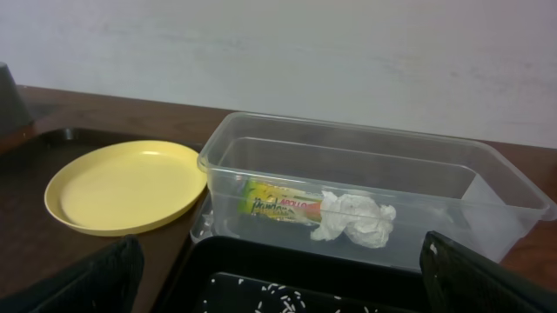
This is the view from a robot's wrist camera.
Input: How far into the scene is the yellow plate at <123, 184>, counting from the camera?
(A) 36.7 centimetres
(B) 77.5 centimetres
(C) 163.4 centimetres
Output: A
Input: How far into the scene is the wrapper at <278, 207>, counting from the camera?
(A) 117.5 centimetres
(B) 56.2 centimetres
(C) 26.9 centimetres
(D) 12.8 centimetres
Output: C
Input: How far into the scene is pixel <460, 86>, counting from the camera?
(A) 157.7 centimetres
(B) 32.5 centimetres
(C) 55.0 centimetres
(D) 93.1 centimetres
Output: C
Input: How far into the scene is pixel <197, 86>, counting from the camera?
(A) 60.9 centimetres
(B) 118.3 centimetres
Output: A
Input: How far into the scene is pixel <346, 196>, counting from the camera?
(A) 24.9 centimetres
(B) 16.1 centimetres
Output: A
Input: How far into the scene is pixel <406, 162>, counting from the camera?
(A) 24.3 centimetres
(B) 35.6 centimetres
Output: B
